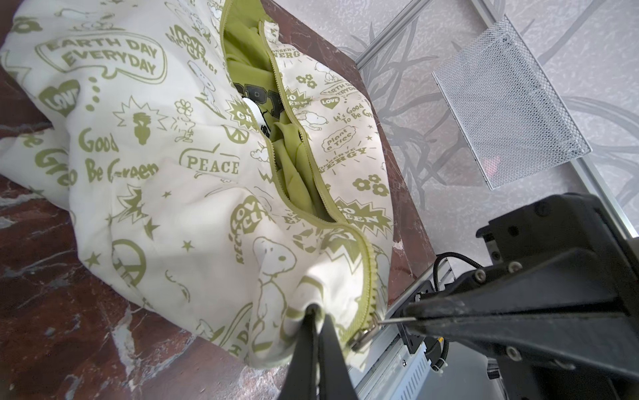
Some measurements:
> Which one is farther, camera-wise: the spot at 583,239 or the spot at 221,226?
The spot at 221,226 is further.
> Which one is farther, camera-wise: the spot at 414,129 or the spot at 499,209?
The spot at 414,129 is further.
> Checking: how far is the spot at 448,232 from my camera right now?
That's 72.7 cm.
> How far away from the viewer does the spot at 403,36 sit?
78.7 cm or so.
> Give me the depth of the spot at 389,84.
Maybe 83.1 cm.
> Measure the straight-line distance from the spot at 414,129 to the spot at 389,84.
19.2 cm
